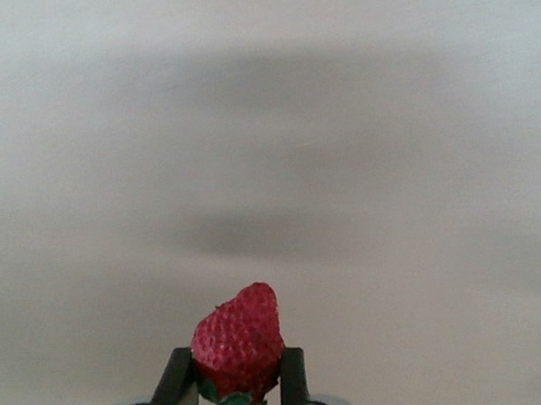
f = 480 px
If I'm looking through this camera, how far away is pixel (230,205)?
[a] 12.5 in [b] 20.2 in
[a] 12.5 in
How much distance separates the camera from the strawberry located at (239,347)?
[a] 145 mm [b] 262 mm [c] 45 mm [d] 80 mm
[a] 145 mm
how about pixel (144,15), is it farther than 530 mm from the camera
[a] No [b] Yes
[a] No
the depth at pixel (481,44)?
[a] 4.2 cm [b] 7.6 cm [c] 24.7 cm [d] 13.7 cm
[c] 24.7 cm
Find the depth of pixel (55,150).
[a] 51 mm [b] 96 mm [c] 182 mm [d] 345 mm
[d] 345 mm
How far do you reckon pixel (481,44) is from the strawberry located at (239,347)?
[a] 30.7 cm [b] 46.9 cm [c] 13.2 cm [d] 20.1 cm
[d] 20.1 cm
